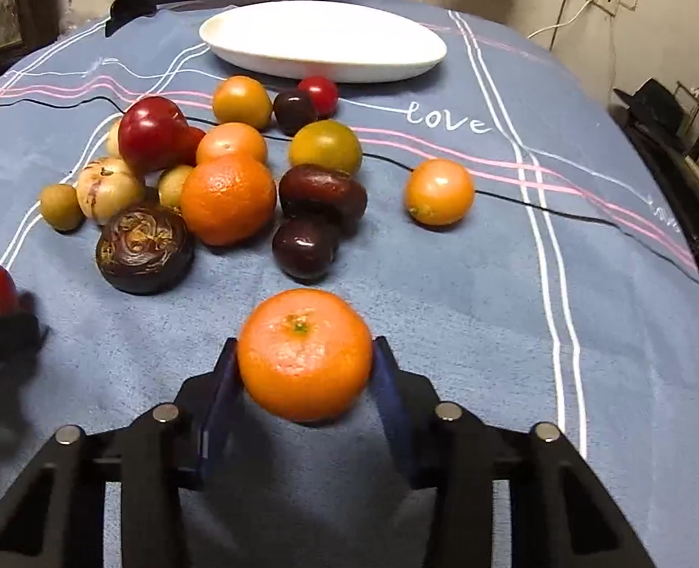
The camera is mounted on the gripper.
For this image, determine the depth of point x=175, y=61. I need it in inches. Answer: Point x=175, y=61 sits about 10.2 inches away.
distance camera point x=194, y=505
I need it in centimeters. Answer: Looks like 9.3 centimeters.
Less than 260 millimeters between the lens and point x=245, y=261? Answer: yes
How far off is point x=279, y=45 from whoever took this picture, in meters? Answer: Estimated at 0.293 meters.
